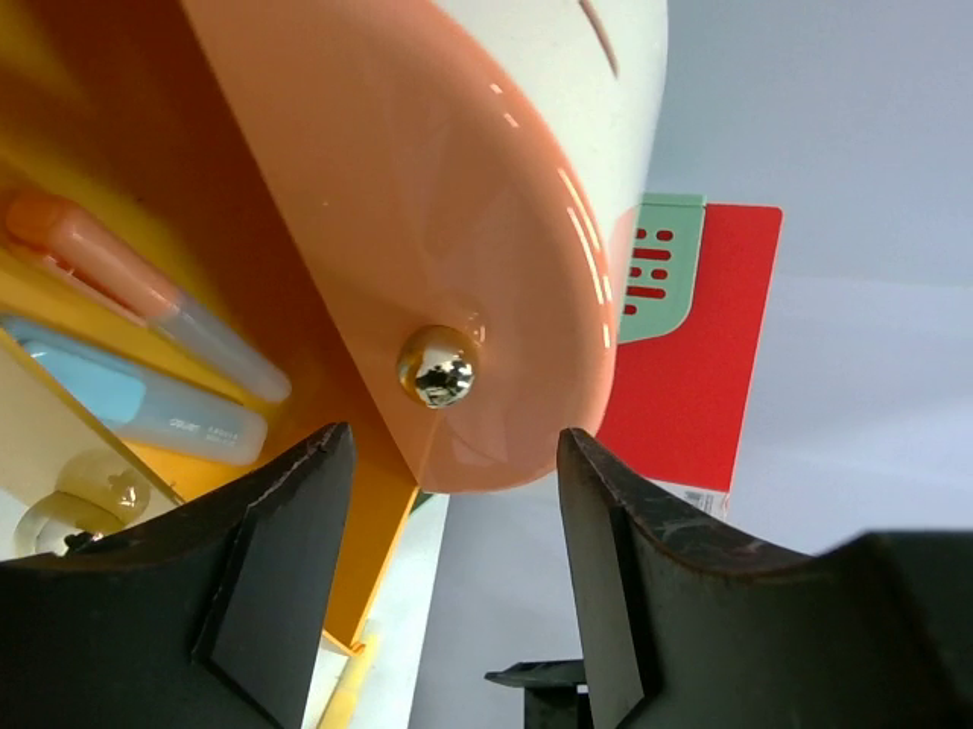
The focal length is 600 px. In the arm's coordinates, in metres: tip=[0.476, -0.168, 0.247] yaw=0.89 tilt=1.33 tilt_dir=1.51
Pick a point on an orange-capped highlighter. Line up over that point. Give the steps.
Orange-capped highlighter: at (63, 236)
Where the gripper would land: (137, 398)
Offset right in the picture ≈ -0.016 m
Offset up in the picture ≈ 0.049 m
Picture right, in the arm's axes = (cos(yaw), sin(yaw)) = (cos(0.89), sin(0.89)) = (0.629, 0.777)
Picture up, in the arm's axes = (-sin(yaw), cos(yaw)) = (-0.777, 0.629)
Move = offset right × picture right + offset up × picture up = -0.016 × (0.629, 0.777) + 0.049 × (-0.777, 0.629) = (-0.048, 0.018) m
Target = tip + move = (0.476, -0.168) + (-0.048, 0.018) = (0.428, -0.150) m
Length of the move = √((-0.048)² + 0.018²) = 0.051 m
Lined up before the move (within 0.02 m)? 0.051 ≥ 0.02, so no
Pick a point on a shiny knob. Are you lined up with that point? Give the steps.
Shiny knob: at (437, 360)
Where the gripper would land: (137, 398)
Offset right in the picture ≈ 0.012 m
Offset up in the picture ≈ 0.016 m
Picture right, in the arm's axes = (cos(yaw), sin(yaw)) = (cos(0.89), sin(0.89)) = (0.629, 0.777)
Picture up, in the arm's axes = (-sin(yaw), cos(yaw)) = (-0.777, 0.629)
Move = offset right × picture right + offset up × picture up = 0.012 × (0.629, 0.777) + 0.016 × (-0.777, 0.629) = (-0.005, 0.019) m
Target = tip + move = (0.476, -0.168) + (-0.005, 0.019) = (0.471, -0.149) m
Length of the move = √((-0.005)² + 0.019²) = 0.01965 m
Lined up (within 0.02 m)? 0.01965 < 0.02, so yes
